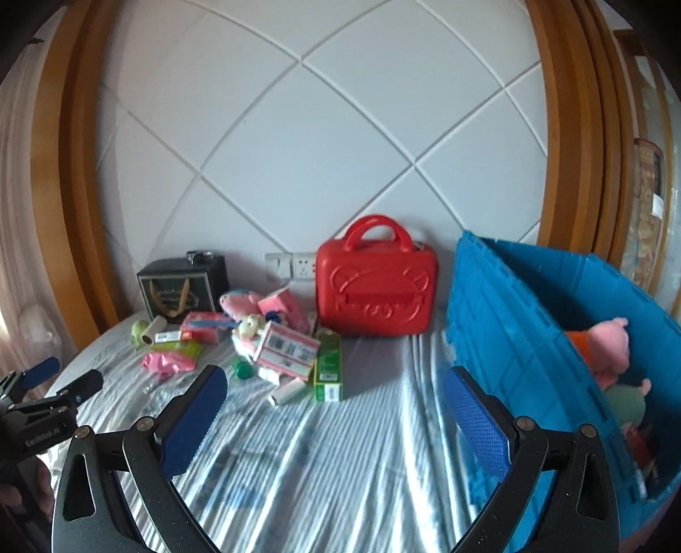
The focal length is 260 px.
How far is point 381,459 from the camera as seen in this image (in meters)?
0.363

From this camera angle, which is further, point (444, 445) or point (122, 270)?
point (122, 270)

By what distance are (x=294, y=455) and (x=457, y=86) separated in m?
0.930

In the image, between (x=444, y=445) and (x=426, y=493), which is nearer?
(x=426, y=493)

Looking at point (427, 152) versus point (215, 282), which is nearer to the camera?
point (427, 152)

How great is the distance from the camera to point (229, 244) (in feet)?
2.346

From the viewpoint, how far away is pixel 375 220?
1.845ft

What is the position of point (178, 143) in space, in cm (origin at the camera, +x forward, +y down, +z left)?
(56.9, -42.4, 45.4)

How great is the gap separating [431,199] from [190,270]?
0.682 metres

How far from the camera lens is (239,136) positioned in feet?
1.892

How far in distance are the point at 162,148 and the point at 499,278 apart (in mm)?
880

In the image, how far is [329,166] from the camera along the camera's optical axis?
62.1 centimetres

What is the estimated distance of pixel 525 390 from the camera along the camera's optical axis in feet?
0.613

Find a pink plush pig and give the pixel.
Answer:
(607, 345)

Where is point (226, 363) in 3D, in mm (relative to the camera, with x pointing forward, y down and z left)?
(568, 174, 259)

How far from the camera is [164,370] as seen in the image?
0.510 m

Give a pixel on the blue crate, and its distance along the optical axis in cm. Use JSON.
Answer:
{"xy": [532, 340], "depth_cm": 19.5}

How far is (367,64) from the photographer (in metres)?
0.487

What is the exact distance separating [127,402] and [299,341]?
437 millimetres
